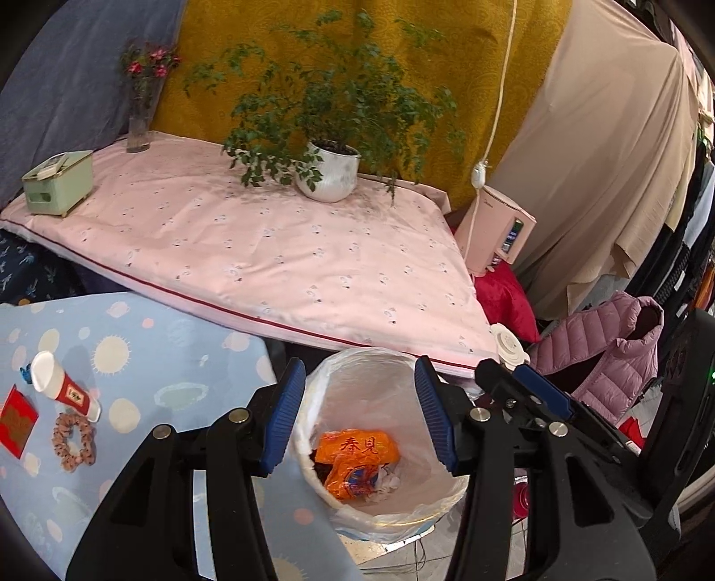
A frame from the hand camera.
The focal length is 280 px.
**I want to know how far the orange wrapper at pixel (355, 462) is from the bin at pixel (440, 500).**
That's roughly 19.6 cm.

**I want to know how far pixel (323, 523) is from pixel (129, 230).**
That's roughly 54.4 cm.

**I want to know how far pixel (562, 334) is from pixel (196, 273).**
That's roughly 95.6 cm.

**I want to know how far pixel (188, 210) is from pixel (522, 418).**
That's roughly 60.9 cm.

